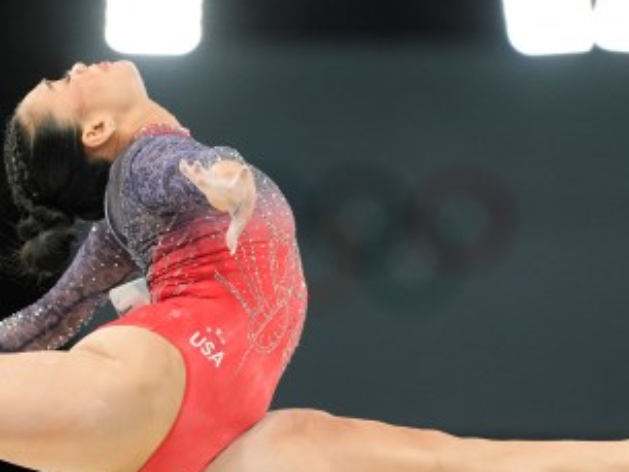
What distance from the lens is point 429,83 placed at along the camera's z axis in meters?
15.7

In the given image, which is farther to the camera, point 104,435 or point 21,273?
point 21,273

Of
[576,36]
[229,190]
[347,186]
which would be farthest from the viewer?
[347,186]

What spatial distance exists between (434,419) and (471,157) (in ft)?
3.62

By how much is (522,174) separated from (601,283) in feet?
1.78

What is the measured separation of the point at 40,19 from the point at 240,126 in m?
1.13

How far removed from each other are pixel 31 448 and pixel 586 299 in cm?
944

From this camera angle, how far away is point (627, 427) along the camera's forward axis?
620 inches

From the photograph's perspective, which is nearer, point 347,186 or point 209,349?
point 209,349

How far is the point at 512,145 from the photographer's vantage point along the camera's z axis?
51.6ft

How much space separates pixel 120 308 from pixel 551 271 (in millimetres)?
8431

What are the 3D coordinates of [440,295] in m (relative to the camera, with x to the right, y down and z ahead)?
(0.51, 0.24, 15.93)

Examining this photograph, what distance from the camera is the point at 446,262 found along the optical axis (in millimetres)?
15863

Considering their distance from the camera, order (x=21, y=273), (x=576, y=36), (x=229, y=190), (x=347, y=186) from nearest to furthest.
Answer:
1. (x=229, y=190)
2. (x=21, y=273)
3. (x=576, y=36)
4. (x=347, y=186)

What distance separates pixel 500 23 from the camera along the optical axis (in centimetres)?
1602

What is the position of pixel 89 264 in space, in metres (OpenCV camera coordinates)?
(-0.43, 0.06, 7.57)

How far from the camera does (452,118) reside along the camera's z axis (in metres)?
15.7

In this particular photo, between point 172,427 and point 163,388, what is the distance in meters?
0.13

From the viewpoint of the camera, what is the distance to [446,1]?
53.8 feet

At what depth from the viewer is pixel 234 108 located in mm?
15465

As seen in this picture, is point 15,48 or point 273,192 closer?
point 273,192

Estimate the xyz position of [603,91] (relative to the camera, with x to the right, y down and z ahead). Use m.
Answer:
(1.14, -0.57, 15.64)

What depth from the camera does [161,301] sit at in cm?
700
